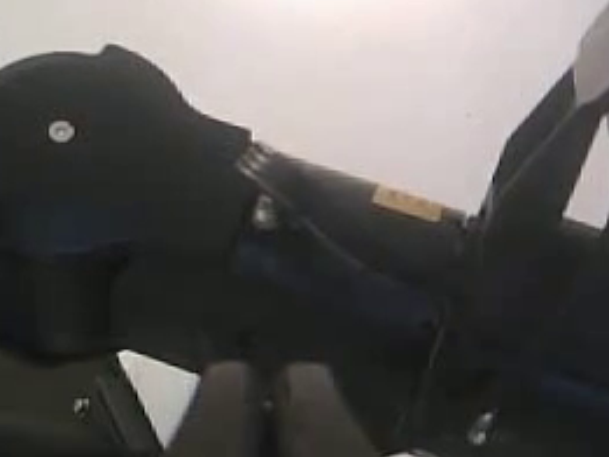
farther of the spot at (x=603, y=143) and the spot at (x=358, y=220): spot at (x=603, y=143)
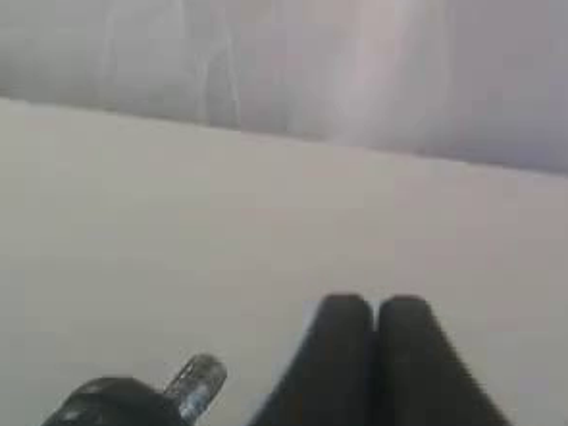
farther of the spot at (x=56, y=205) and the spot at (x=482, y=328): spot at (x=56, y=205)
